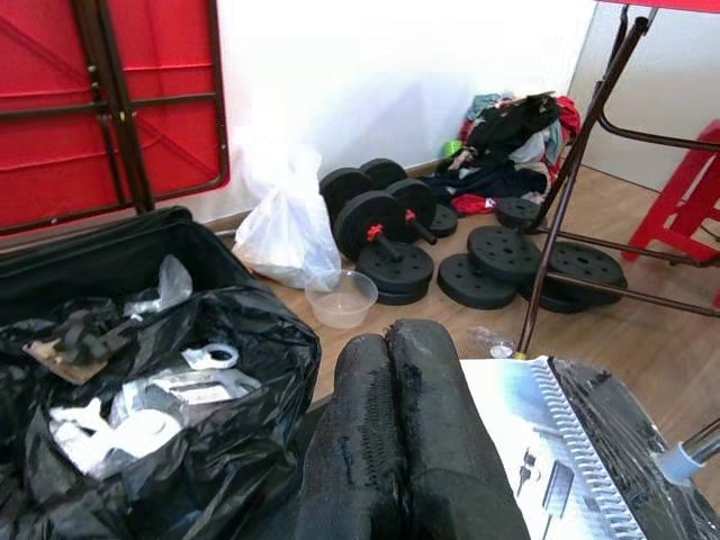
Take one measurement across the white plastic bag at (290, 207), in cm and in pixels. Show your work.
Real size: about 35.3 cm
Endpoints: (284, 284), (295, 145)
Size in pixels = sqrt((295 - 284)^2 + (284 - 145)^2) = 139 px
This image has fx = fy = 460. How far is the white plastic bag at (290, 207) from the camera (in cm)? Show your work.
Distance from the camera = focal length * real size / size in pixels = 460 * 35.3 / 139 = 116.8 cm
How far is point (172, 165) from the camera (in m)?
1.041
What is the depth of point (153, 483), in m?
0.551
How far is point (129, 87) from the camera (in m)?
0.910
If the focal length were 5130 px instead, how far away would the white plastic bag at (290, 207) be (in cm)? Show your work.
Distance from the camera = focal length * real size / size in pixels = 5130 * 35.3 / 139 = 1302.8 cm
